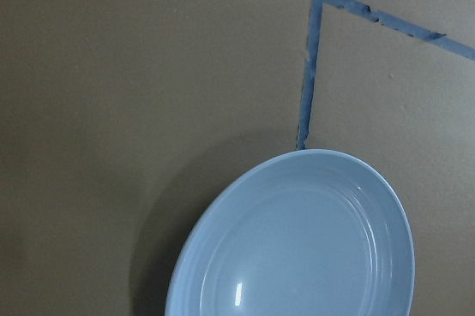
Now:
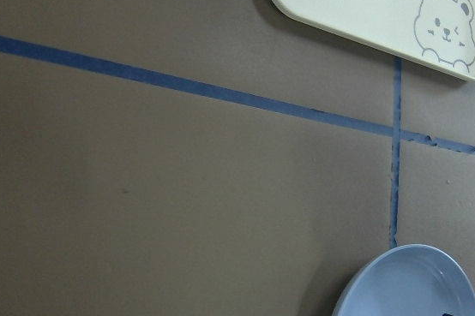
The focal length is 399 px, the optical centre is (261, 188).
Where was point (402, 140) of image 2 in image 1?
[326, 4]
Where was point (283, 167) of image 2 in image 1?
[115, 13]
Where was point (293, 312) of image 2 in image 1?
[132, 235]
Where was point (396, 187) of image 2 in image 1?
[312, 73]
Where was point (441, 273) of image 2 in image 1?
[367, 196]
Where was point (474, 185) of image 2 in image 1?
[428, 85]
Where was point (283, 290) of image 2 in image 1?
[114, 203]
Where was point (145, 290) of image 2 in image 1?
out of view
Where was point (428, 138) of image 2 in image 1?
[367, 9]
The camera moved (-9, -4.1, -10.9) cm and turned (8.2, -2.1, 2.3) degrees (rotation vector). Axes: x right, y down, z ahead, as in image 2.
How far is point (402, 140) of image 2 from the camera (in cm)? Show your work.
Match in image 1: (326, 4)
Lens distortion: small
With the camera's turn undone = (326, 4) rotated by (-8.2, 2.1, -2.3) degrees = (331, 66)
Shift in y = 66 - 140 = -74 px
Pixels from centre = 66 - 188 = -122 px
Depth = (focal length * move down - pixels from centre * move ahead) / shift = (399 * (-4.1) - (-122) * (-10.9)) / (-74) = (-1635.9 - 1329.8) / (-74) = -2965.7 / (-74) = 40.1 cm
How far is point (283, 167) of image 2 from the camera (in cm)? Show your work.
Match in image 1: (115, 13)
Lens distortion: small
With the camera's turn undone = (115, 13) rotated by (-8.2, 2.1, -2.3) degrees = (133, 84)
Shift in x = 133 - 283 = -150 px
Pixels from centre = 133 - 261 = -128 px
Depth = (focal length * move right - pixels from centre * move ahead) / shift = (399 * (-9) - (-128) * (-10.9)) / (-150) = (-3591 - 1395.2) / (-150) = -4986.2 / (-150) = 33.2 cm
